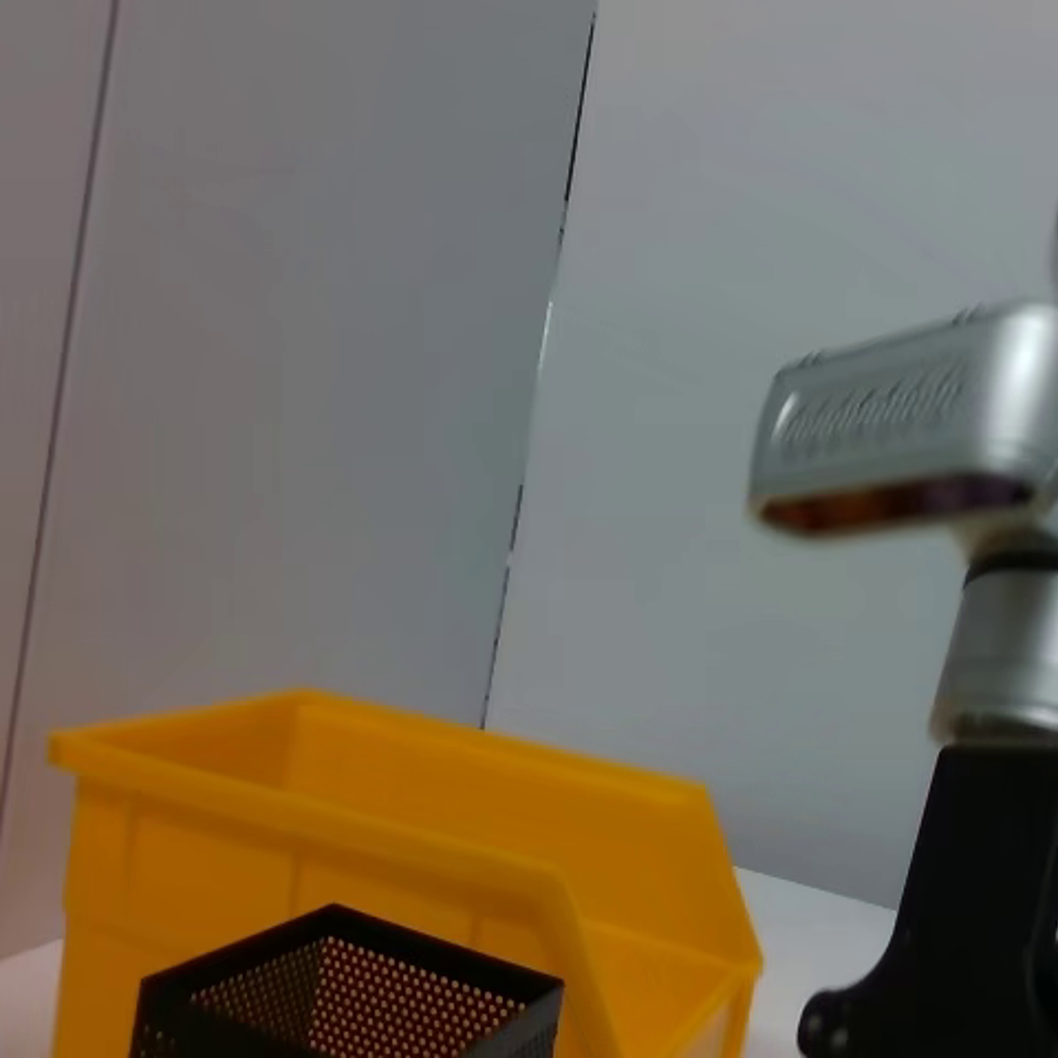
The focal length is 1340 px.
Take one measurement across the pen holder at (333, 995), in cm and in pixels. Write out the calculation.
Real size ≈ 9.7 cm
Edges: (142, 981), (560, 981)
Apparent size = 560 - 142 = 418 px
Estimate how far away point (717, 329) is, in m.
0.902
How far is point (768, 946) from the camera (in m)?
0.701
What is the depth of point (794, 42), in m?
0.892
